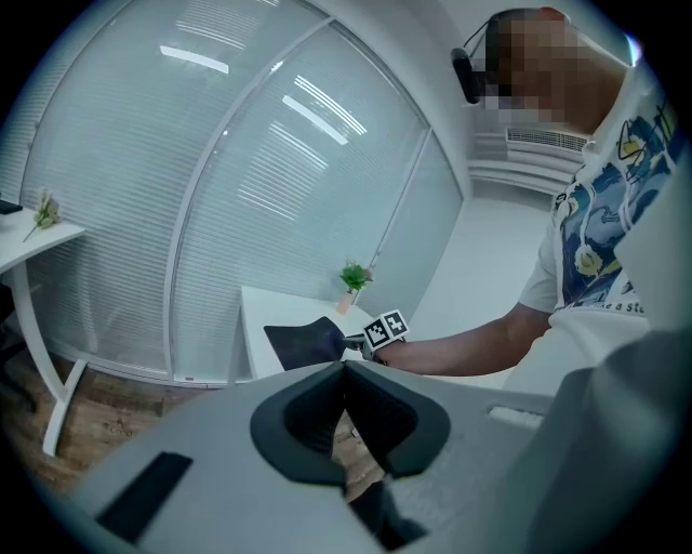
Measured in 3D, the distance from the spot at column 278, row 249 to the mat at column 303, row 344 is 49.8 cm.
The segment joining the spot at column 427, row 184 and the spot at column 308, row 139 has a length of 111.4 cm.
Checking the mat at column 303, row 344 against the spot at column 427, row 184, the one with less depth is the mat at column 303, row 344.
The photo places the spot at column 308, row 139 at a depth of 65.3 cm.
